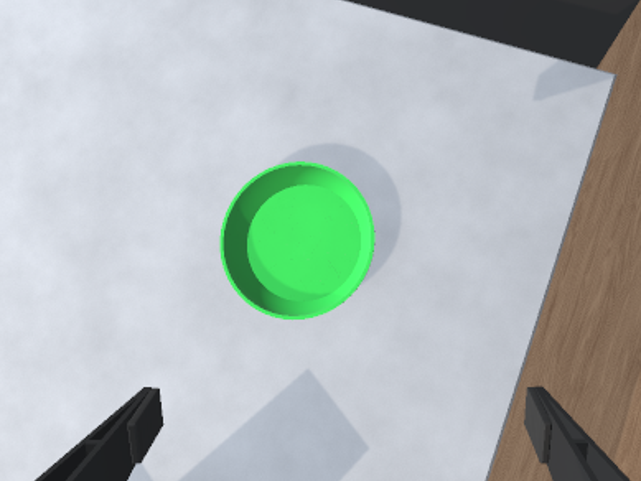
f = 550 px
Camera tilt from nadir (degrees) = 15
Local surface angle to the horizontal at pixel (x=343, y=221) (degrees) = 0
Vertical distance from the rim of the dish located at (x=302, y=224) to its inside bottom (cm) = 1.9
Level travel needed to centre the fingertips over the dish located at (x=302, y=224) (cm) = 9.6
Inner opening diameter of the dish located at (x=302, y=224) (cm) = 9.8
